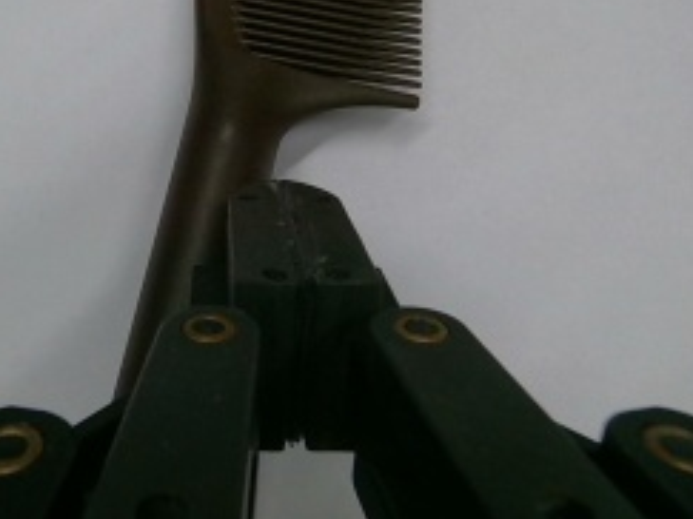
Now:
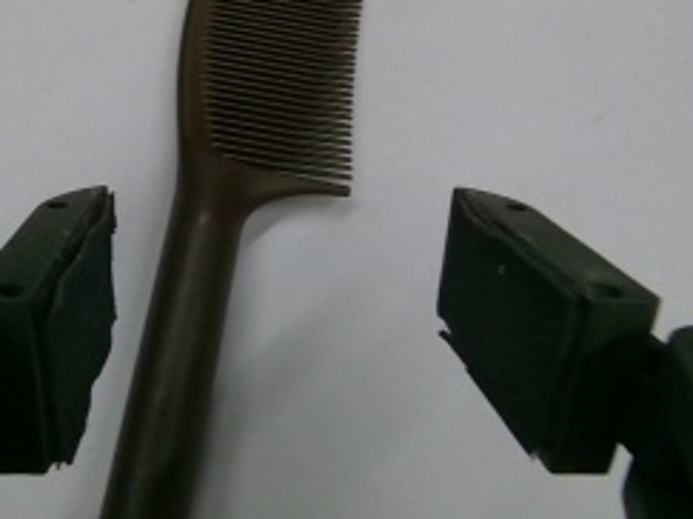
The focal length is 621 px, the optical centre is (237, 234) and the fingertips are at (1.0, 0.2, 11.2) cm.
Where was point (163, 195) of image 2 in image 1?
[179, 96]
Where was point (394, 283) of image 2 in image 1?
[476, 224]
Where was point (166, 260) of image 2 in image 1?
[182, 180]
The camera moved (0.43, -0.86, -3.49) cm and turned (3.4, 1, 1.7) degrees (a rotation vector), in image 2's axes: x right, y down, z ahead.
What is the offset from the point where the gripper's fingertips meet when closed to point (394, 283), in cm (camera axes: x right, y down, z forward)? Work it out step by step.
Match in image 1: (476, 224)
Lens distortion: small
With the camera's turn undone = (476, 224) rotated by (-3.4, -1, -1.7) degrees = (464, 254)
Disparity in x = 464 - 394 = 70 px
Pixels from centre = 464 - 237 = 227 px
Depth = (focal length * move right - pixels from centre * move ahead) / disparity = (621 * 0.43 - 227 * (-3.49)) / 70 = (267.03 - (-792.23)) / 70 = 1059.26 / 70 = 15.1 cm
Right of the camera = (x - centre x) * depth / focal length = (394 - 237) * 15.1 / 621 = 3.8 cm
Down from the camera = (y - centre y) * depth / focal length = (283 - 234) * 15.1 / 621 = 1.2 cm
From the fingertips = (right, down, depth) - fingertips = (3.8, 1.2, 15.1) - (1.0, 0.2, 11.2) = (2.8, 1.0, 3.9) cm
Between the fingers? no
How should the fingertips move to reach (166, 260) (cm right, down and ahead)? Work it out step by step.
Match in image 1: (182, 180)
Lens distortion: small
With the camera's turn undone = (182, 180) rotated by (-3.4, -1, -1.7) degrees = (170, 219)
Disparity in y = 219 - 260 = -41 px
Pixels from centre = 219 - 234 = -15 px
Depth = (focal length * move down - pixels from centre * move ahead) / disparity = (621 * (-0.86) - (-15) * (-3.49)) / (-41) = (-534.06 - 52.35) / (-41) = -586.41 / (-41) = 14.3 cm
Right of the camera = (x - centre x) * depth / focal length = (166 - 237) * 14.3 / 621 = -1.6 cm
Down from the camera = (y - centre y) * depth / focal length = (260 - 234) * 14.3 / 621 = 0.6 cm
From the fingertips = (right, down, depth) - fingertips = (-1.6, 0.6, 14.3) - (1.0, 0.2, 11.2) = (-2.6, 0.4, 3.1) cm
Between the fingers? no
